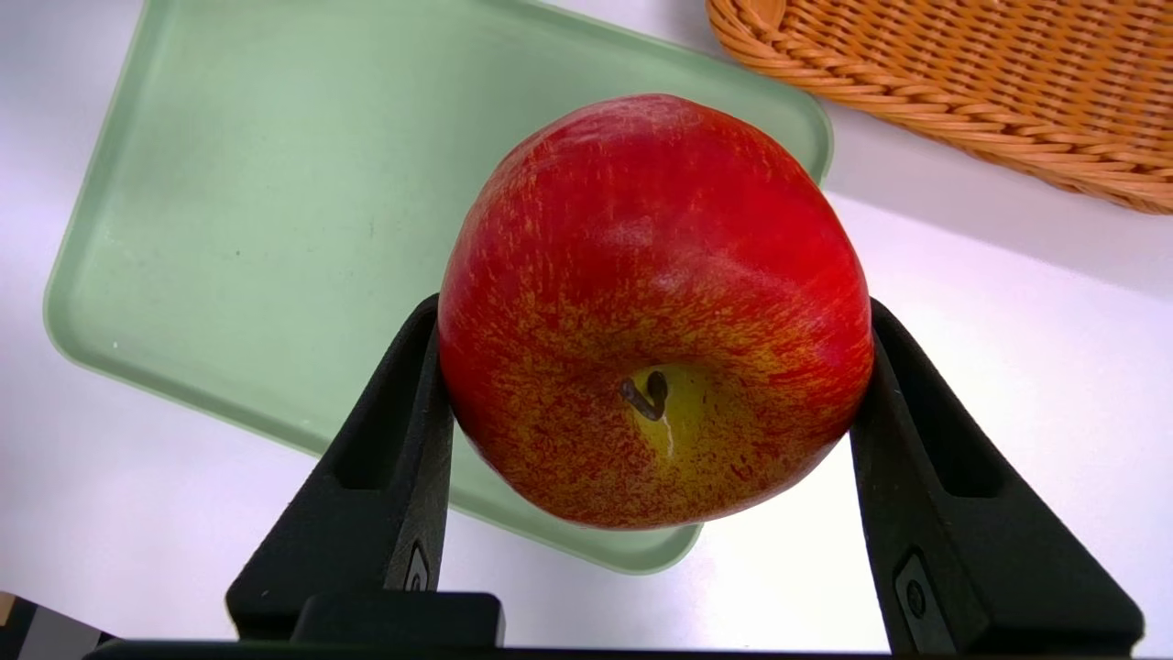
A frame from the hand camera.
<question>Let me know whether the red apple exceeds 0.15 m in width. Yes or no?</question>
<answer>No.</answer>
